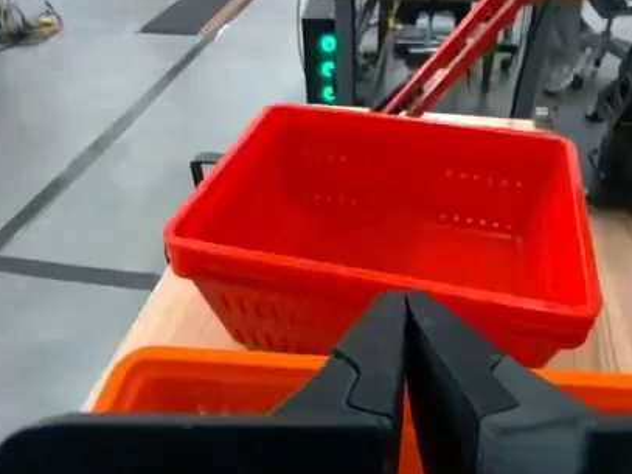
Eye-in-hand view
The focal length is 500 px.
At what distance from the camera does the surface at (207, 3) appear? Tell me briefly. The depth of the surface at (207, 3) is 3.92 meters.
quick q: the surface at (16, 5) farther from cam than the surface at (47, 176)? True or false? True.
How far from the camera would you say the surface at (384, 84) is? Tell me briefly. The distance from the camera to the surface at (384, 84) is 2.32 meters.
